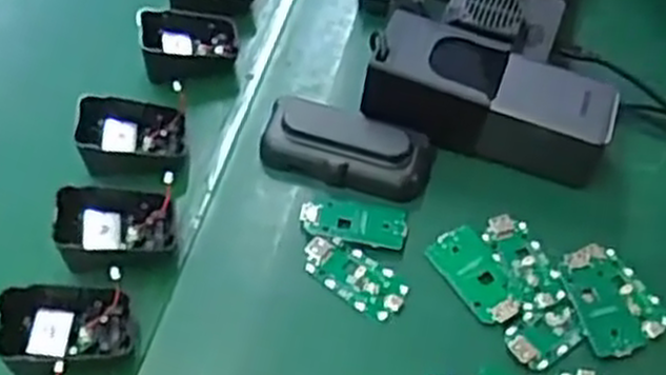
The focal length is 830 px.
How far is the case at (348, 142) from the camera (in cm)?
53.6
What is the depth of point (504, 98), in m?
0.513
